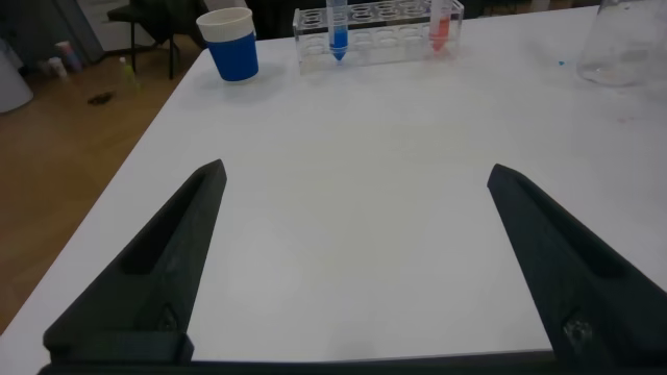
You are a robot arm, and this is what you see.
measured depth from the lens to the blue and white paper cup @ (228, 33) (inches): 18
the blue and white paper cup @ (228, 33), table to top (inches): 4
